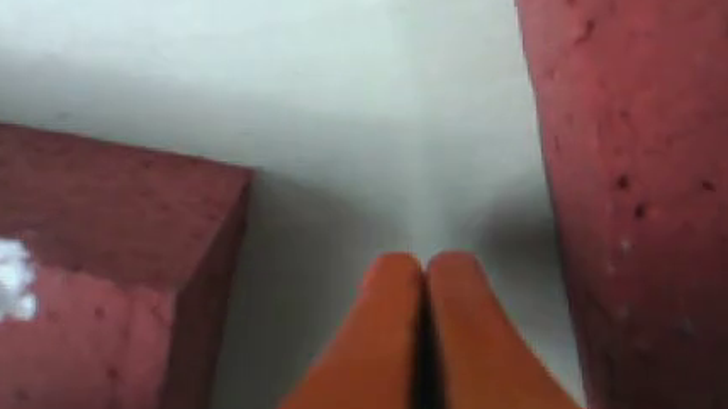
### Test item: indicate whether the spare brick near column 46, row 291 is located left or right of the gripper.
left

